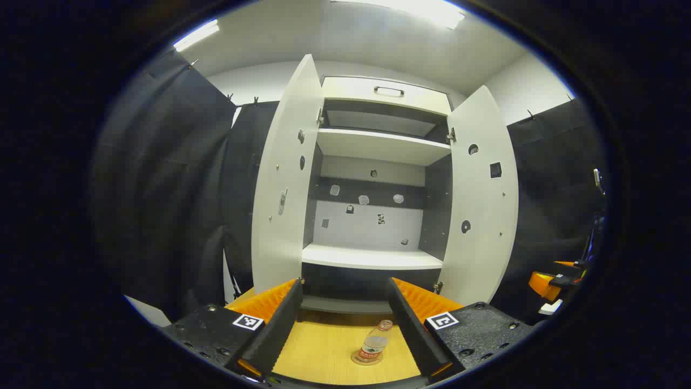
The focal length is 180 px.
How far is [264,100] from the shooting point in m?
1.052

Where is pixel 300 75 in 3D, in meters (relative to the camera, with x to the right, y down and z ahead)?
(-0.094, -0.297, 0.273)

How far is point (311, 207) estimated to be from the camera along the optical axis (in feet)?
2.189

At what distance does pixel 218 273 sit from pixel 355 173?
0.961 m

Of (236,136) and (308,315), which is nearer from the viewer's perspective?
(308,315)

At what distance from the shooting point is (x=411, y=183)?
30.16 inches

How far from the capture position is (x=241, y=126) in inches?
37.68

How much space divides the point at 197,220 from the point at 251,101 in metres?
1.089

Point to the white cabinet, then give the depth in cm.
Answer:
(372, 256), 57.1 cm

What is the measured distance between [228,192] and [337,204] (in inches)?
25.66

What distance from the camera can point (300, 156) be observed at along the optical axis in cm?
39.1

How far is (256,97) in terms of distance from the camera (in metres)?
1.045

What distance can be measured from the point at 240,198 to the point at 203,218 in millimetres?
265

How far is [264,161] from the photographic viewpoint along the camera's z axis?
243mm

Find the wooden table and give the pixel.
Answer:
[324,351]

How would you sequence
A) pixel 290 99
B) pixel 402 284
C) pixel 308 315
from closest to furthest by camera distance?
pixel 402 284 → pixel 290 99 → pixel 308 315

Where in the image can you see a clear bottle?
(373, 343)

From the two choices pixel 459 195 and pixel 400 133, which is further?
pixel 400 133

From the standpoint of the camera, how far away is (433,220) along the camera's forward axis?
63.3 cm

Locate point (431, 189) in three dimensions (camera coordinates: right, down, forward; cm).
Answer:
(37.9, -4.0, 68.7)
